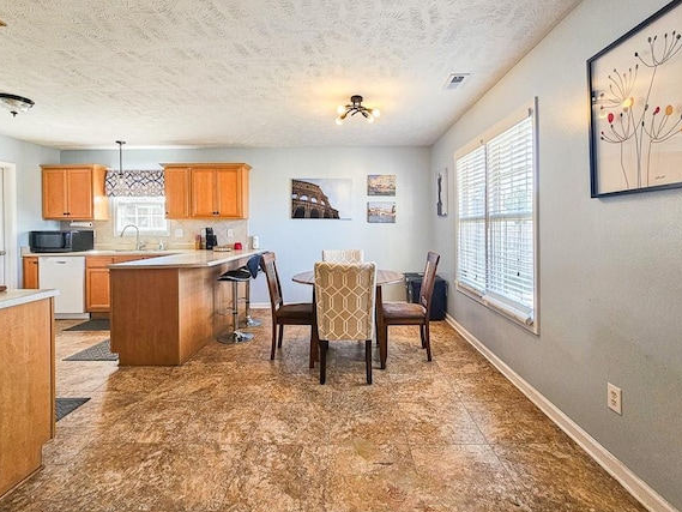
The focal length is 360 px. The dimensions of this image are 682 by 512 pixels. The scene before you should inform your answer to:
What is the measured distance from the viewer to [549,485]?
167 cm

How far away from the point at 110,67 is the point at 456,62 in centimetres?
258

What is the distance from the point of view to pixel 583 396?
1.95 metres

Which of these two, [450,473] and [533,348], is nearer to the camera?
[450,473]

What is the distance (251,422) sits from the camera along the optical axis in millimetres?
2238

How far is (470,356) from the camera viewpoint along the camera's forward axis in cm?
336

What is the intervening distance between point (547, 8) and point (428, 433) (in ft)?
8.08

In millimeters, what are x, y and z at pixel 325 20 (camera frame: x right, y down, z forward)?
(-90, -1363, 2086)

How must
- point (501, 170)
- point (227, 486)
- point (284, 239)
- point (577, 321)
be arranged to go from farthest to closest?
point (284, 239), point (501, 170), point (577, 321), point (227, 486)

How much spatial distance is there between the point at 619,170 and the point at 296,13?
6.00 ft

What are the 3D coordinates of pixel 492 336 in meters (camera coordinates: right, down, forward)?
(1.32, 0.70, 3.19)

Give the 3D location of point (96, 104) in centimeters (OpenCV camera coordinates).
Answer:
(-238, -148, 353)

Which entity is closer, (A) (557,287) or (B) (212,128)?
(A) (557,287)

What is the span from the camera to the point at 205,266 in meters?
3.48

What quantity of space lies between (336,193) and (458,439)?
3.92m

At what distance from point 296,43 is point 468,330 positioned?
310cm

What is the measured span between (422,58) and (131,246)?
4.89 metres

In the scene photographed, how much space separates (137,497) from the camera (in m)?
1.62

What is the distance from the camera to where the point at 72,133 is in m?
4.54

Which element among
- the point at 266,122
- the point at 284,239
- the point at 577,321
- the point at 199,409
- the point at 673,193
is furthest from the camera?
the point at 284,239

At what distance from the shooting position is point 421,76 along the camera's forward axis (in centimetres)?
286

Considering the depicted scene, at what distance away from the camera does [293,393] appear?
2.64m

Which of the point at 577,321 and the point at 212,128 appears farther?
the point at 212,128
